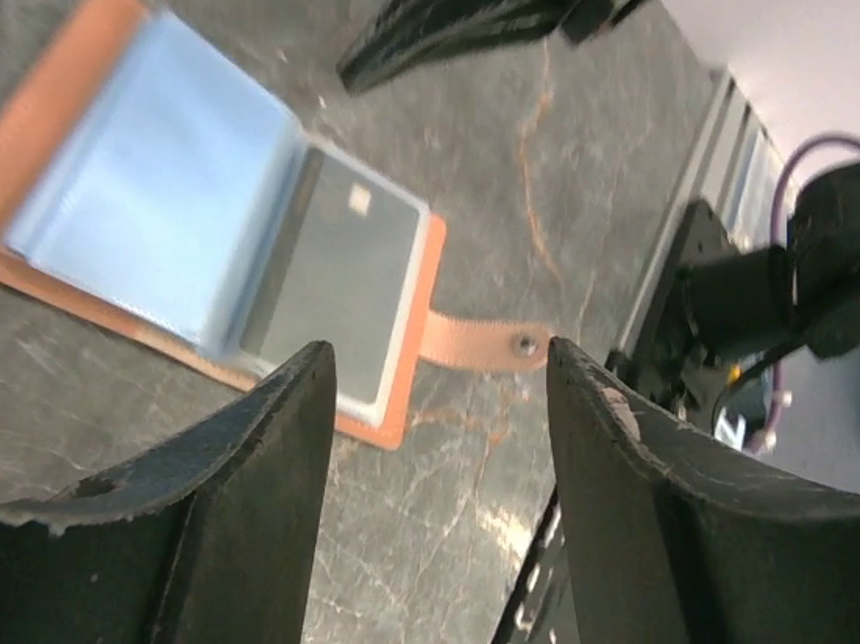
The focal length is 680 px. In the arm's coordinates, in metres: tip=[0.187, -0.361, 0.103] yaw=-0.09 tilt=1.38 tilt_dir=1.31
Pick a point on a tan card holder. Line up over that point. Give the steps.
Tan card holder: at (462, 343)
Spot straight below the gripper: (246, 428)
Offset right in the picture: about 0.087 m
Offset up in the picture: about 0.045 m
Picture right, in the arm's axes = (cos(yaw), sin(yaw)) = (cos(-0.09), sin(-0.09)) = (0.996, -0.090)
Picture up, in the arm's axes = (-sin(yaw), cos(yaw)) = (0.090, 0.996)
Move = offset right * picture right + offset up * picture up = 0.087 * (0.996, -0.090) + 0.045 * (0.090, 0.996) = (0.091, 0.037) m
New position = tip + move = (0.187, -0.361) + (0.091, 0.037) = (0.278, -0.324) m
Distance to move = sqrt(0.091^2 + 0.037^2) = 0.098 m
Lined up before moving (within 0.02 m)? 0.098 >= 0.02, so no
